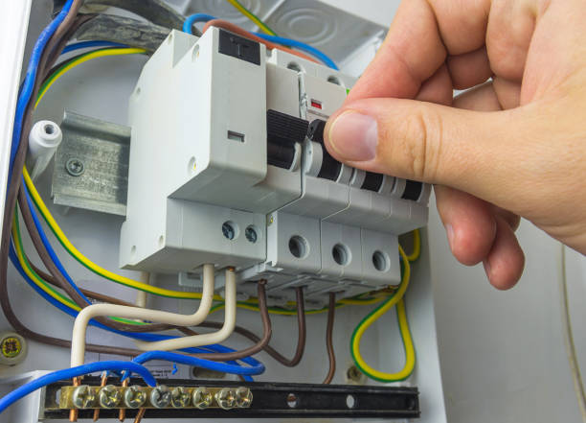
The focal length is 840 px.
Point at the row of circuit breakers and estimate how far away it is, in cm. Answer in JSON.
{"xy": [255, 175], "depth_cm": 28.4}
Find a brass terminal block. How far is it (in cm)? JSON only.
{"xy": [153, 398], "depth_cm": 27.0}
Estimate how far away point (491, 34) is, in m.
0.335
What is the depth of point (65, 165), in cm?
32.5
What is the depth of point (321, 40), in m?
0.404
